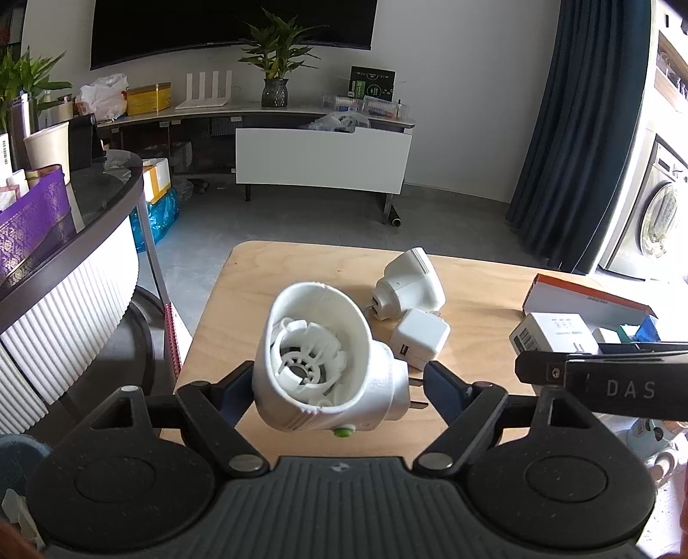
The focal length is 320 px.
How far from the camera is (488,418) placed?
76 millimetres

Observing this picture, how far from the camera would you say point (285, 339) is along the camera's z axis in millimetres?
113

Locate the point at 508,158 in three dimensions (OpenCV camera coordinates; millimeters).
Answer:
(812, -664, 1327)

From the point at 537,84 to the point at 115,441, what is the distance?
171.1cm

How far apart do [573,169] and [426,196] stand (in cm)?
73.1

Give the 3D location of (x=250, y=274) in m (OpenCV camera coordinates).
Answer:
(-0.091, -0.019, 0.311)

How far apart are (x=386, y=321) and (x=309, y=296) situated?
165mm

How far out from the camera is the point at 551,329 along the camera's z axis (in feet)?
0.50

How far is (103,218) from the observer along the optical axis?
0.28 m

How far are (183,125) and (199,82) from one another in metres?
0.23

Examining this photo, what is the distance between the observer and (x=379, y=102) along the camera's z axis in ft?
3.51

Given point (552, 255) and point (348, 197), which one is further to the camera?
point (348, 197)

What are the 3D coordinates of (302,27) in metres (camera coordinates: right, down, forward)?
(-0.144, -0.951, 0.848)

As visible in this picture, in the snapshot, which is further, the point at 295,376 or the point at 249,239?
the point at 249,239

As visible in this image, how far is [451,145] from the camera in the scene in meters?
1.32

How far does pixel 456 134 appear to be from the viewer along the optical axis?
1278 millimetres

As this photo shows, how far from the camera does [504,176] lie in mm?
1392

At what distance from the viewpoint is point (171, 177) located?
41.50 inches

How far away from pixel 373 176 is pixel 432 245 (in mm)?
340

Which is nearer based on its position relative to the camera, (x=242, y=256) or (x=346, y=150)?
(x=242, y=256)

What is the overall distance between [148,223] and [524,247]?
1.39 metres

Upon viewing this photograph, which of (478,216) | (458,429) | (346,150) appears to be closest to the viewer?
(458,429)

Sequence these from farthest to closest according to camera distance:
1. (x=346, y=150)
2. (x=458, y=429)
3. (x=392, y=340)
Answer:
1. (x=346, y=150)
2. (x=392, y=340)
3. (x=458, y=429)
